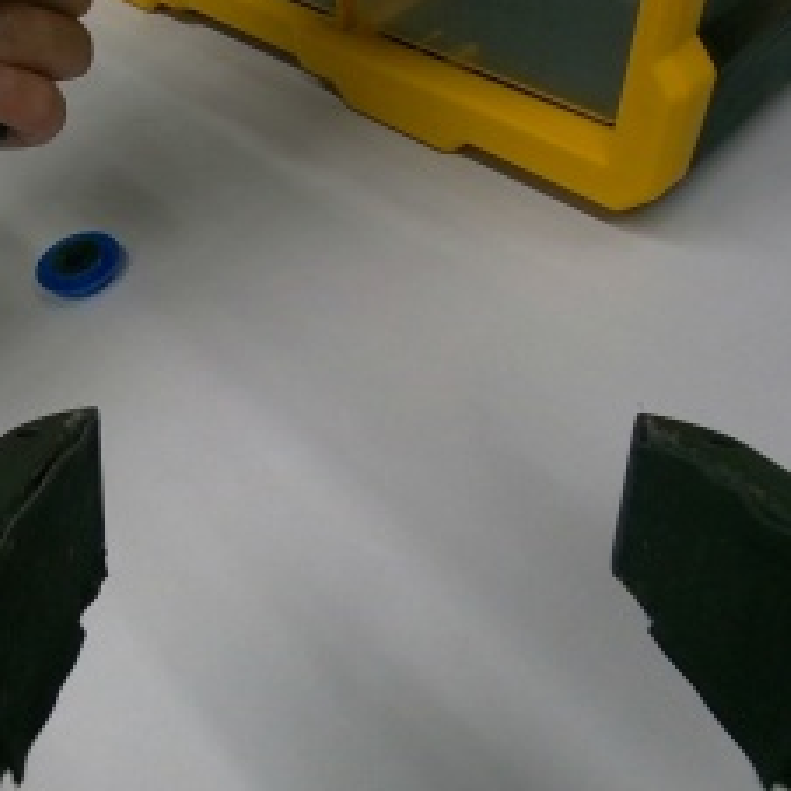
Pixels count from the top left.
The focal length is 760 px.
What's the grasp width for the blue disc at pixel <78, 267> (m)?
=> Probably around 0.030 m.
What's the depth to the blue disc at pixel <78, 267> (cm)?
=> 25.8 cm.
